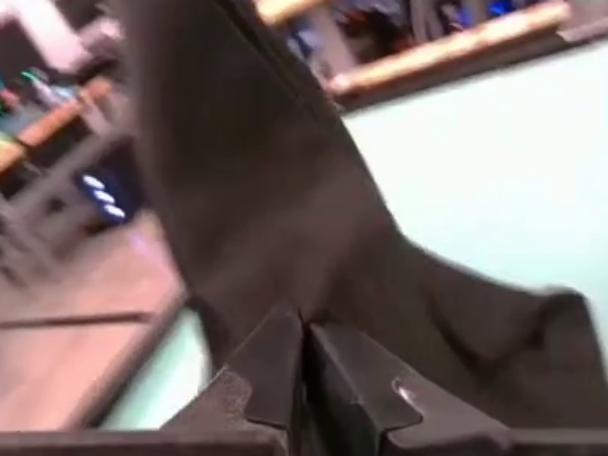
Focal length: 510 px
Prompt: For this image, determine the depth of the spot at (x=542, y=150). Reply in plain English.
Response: In camera coordinates, the spot at (x=542, y=150) has a depth of 15.5 inches.

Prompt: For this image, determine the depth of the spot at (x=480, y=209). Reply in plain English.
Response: In camera coordinates, the spot at (x=480, y=209) has a depth of 14.7 inches.

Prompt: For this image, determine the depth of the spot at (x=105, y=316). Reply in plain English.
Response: In camera coordinates, the spot at (x=105, y=316) has a depth of 106.5 inches.

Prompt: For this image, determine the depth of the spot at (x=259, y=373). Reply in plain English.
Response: In camera coordinates, the spot at (x=259, y=373) has a depth of 2.8 inches.

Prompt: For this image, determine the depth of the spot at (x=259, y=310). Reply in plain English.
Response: In camera coordinates, the spot at (x=259, y=310) has a depth of 6.0 inches.

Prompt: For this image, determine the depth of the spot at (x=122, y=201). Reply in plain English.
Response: In camera coordinates, the spot at (x=122, y=201) has a depth of 153.8 inches.

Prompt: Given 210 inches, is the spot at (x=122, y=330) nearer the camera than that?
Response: Yes

